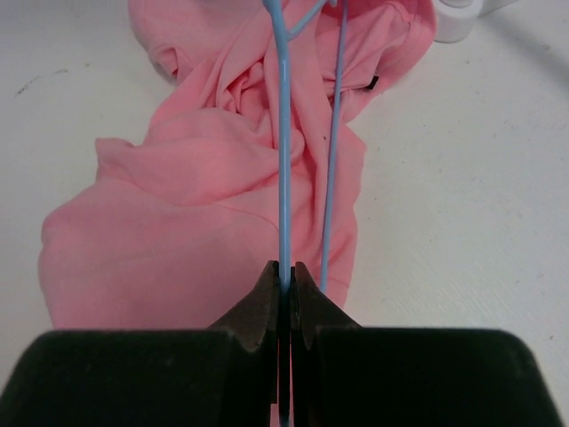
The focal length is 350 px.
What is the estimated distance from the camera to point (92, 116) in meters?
0.275

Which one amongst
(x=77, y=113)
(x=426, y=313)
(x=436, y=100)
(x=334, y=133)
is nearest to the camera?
(x=426, y=313)

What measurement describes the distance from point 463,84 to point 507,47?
68 millimetres

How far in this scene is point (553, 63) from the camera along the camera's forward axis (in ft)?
1.042

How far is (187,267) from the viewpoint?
18.8cm

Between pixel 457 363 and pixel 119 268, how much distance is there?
7.36 inches

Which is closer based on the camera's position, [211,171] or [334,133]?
[211,171]

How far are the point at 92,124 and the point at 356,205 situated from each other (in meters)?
0.214

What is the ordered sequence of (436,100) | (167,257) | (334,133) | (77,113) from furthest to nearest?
(436,100), (77,113), (334,133), (167,257)

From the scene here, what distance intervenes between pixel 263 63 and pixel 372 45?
0.088m

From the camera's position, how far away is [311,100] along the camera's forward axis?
0.242 m

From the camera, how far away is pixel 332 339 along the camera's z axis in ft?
0.114

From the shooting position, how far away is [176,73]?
10.73 inches

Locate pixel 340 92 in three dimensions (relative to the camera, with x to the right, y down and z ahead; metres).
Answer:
(0.040, -0.097, 0.274)

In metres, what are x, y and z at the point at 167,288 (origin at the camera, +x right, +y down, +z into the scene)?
(-0.065, 0.039, 0.186)

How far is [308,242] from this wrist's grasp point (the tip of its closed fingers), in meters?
0.067

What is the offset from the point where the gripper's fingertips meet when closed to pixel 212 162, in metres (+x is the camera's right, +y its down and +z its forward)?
(-0.041, -0.053, 0.048)

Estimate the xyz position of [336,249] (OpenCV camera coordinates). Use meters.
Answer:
(0.030, 0.021, 0.220)

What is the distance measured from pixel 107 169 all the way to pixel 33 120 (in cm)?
12.9

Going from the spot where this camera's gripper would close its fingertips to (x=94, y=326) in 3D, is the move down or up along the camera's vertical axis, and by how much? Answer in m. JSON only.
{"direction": "down", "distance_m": 0.033}

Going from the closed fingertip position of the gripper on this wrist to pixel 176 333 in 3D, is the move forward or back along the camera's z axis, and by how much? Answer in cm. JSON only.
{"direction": "back", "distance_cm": 11.4}

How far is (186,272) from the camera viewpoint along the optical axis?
188 mm

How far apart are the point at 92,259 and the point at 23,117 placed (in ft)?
0.547

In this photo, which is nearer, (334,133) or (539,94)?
(334,133)

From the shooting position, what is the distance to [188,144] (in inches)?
7.72

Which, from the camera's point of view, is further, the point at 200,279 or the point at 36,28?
the point at 36,28

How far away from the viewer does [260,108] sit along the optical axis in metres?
0.245
